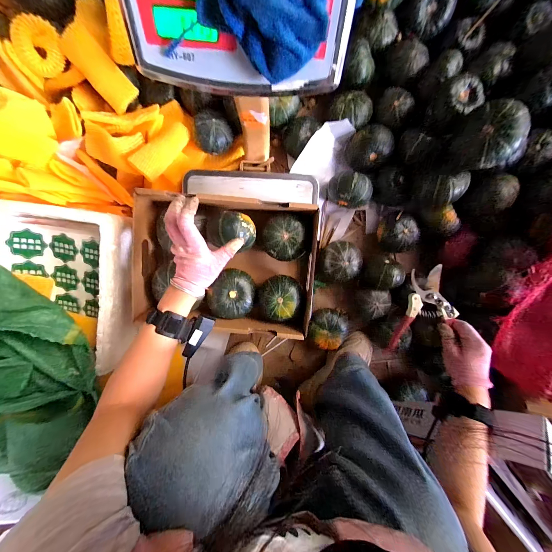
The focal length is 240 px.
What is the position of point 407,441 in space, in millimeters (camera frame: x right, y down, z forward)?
(169, 213, 306)

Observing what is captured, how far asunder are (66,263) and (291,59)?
0.57 meters

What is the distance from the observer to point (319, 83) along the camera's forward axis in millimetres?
280

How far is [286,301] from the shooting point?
0.47 meters

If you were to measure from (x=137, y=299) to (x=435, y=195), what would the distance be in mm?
634

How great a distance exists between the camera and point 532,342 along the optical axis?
426 mm

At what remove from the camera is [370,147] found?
0.51 metres

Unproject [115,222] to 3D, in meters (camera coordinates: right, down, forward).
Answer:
(-0.315, -0.105, 0.468)

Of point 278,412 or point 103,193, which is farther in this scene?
point 103,193

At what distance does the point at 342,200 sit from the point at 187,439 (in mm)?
507

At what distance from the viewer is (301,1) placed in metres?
0.22

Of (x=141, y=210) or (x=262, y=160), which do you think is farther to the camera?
(x=262, y=160)

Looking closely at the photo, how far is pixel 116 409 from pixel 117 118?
539mm

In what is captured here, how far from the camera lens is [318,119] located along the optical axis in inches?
20.46

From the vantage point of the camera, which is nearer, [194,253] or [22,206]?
[194,253]

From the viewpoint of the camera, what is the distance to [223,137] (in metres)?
0.52

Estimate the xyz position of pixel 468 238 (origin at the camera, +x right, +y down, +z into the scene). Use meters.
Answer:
(0.434, -0.084, 0.536)

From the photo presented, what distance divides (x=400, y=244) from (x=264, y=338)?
0.42 meters

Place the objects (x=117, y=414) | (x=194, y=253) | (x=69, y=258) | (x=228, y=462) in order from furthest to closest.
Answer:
(x=69, y=258) > (x=194, y=253) > (x=117, y=414) > (x=228, y=462)

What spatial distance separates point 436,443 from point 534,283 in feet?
1.06

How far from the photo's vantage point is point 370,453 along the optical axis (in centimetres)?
29.4

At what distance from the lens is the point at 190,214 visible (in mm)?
344

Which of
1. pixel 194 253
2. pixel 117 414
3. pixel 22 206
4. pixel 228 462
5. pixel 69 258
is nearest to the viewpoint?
pixel 228 462
